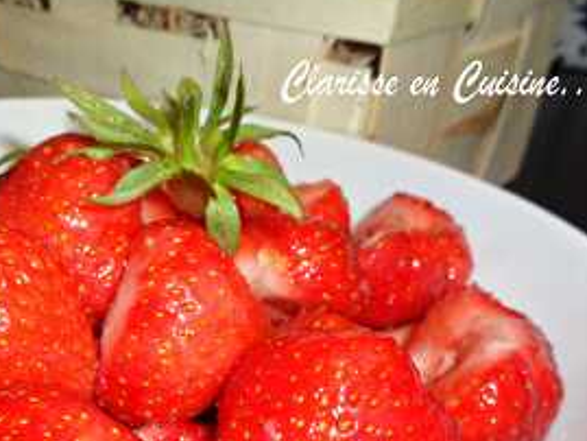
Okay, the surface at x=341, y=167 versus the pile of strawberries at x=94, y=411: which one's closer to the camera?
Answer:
The pile of strawberries at x=94, y=411.
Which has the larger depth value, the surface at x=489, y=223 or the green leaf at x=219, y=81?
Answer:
The surface at x=489, y=223.
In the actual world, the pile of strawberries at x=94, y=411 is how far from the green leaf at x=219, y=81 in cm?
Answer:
6.1 cm.
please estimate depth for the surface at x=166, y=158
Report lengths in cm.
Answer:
25.9 cm.
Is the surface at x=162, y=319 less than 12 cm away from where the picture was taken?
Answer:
No.
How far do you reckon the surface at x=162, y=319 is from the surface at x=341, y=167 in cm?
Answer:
8.8 cm.
